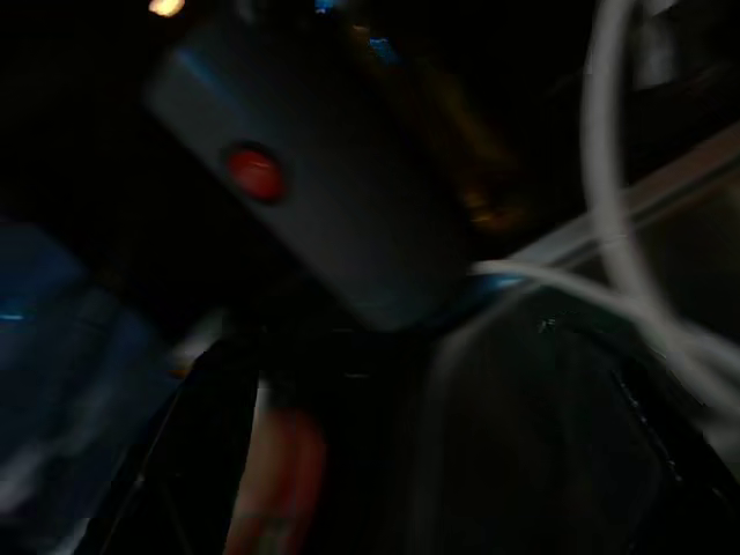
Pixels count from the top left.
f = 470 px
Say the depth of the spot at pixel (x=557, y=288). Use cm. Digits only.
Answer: 31.9
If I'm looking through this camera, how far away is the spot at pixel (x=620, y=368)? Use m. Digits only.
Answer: 0.077
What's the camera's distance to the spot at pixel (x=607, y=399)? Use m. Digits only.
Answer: 0.078
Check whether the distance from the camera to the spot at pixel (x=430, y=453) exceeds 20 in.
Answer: No
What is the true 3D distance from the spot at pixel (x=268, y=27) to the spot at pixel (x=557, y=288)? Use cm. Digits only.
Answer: 25.0
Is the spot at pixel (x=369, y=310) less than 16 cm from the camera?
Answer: No
